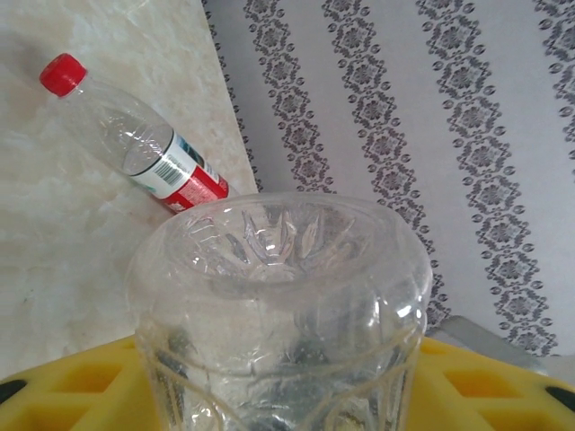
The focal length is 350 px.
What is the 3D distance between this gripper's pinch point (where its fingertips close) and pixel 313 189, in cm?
55.2

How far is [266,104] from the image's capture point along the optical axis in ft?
2.103

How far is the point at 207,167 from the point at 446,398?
335 millimetres

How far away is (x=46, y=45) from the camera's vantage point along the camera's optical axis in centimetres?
30.5

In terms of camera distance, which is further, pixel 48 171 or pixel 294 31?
pixel 294 31

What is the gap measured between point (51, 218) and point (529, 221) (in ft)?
1.959

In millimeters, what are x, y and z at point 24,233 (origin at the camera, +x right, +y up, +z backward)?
(-187, -11, -255)

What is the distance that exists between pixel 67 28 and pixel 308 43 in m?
0.380

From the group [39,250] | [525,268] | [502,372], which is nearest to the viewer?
[502,372]

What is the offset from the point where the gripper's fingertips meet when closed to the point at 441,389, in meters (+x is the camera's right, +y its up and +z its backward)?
(0.028, 0.004, 0.031)

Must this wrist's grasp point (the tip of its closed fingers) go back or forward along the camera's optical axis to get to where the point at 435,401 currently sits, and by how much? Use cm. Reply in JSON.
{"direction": "back", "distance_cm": 3.2}

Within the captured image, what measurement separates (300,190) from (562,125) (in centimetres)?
39.7

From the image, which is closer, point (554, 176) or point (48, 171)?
point (48, 171)

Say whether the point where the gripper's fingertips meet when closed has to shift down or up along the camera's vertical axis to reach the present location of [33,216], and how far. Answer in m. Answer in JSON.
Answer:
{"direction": "up", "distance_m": 0.035}

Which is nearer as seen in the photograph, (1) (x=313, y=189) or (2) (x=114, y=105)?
(2) (x=114, y=105)

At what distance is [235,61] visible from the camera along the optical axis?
0.648m

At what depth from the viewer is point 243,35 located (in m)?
0.633

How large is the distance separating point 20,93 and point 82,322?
187mm

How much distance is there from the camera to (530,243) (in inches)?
20.50

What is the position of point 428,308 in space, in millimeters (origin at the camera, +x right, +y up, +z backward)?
(248, -152, -596)

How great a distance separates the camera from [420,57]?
532 millimetres

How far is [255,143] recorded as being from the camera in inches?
26.07

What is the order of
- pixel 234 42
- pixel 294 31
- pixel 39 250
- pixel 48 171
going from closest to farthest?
pixel 39 250 < pixel 48 171 < pixel 294 31 < pixel 234 42

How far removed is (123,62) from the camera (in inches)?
15.08

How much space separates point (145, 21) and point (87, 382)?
0.471 meters

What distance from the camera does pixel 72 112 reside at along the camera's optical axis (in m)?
0.288

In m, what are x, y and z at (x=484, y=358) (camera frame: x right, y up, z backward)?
(0.043, -0.029, -0.073)
